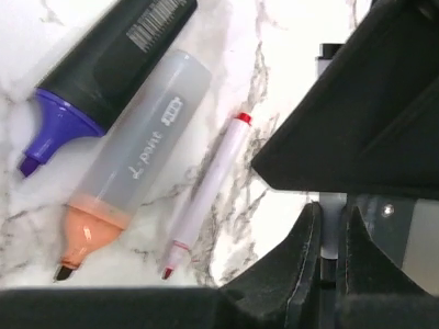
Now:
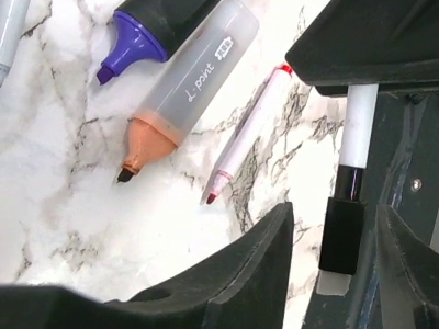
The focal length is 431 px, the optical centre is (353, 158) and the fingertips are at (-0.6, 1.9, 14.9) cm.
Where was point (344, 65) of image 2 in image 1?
[309, 179]
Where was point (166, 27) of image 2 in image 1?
[100, 102]
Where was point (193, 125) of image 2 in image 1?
[142, 200]
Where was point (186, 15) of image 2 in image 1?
[123, 83]
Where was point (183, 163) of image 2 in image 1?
[133, 240]
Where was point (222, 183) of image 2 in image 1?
[178, 255]
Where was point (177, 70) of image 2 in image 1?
[118, 145]
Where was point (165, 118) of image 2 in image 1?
[107, 203]
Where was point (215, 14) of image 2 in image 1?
[159, 72]
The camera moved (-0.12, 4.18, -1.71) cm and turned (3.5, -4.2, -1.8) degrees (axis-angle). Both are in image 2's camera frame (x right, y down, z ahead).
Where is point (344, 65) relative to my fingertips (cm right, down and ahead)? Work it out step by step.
In image 1: (309, 179)
Lens distortion: small
Without the rotation = (309, 179) rotated by (-3.5, 4.2, 1.8) degrees = (340, 204)
Parallax in y = 204 - 65 = 139 px
Pixels from centre = 204 - 158 = 46 px
Depth = (focal length * move down - pixels from centre * move ahead) / parallax = (431 * 4.18 - 46 * (-1.71)) / 139 = (1801.58 - (-78.66)) / 139 = 1880.24 / 139 = 13.5 cm
Right of the camera = (x - centre x) * depth / focal length = (344 - 353) * 13.5 / 431 = -0.3 cm
Down from the camera = (y - centre y) * depth / focal length = (65 - 158) * 13.5 / 431 = -2.9 cm
Offset = (right, down, depth) - fingertips = (-0.3, -2.9, 13.5) - (-0.6, 1.9, 14.9) = (0.3, -4.8, -1.4) cm
If I closed now, would that point be between the fingertips? no
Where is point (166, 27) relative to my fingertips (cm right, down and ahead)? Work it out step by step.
In image 1: (100, 102)
Lens distortion: small
Without the rotation = (100, 102) rotated by (-3.5, 4.2, 1.8) degrees = (144, 123)
Parallax in y = 123 - 27 = 96 px
Pixels from centre = 123 - 158 = -35 px
Depth = (focal length * move down - pixels from centre * move ahead) / parallax = (431 * 4.18 - (-35) * (-1.71)) / 96 = (1801.58 - 59.85) / 96 = 1741.73 / 96 = 18.1 cm
Right of the camera = (x - centre x) * depth / focal length = (166 - 353) * 18.1 / 431 = -7.9 cm
Down from the camera = (y - centre y) * depth / focal length = (27 - 158) * 18.1 / 431 = -5.5 cm
Offset = (right, down, depth) - fingertips = (-7.9, -5.5, 18.1) - (-0.6, 1.9, 14.9) = (-7.3, -7.4, 3.2) cm
If I closed now, would that point be between the fingertips? no
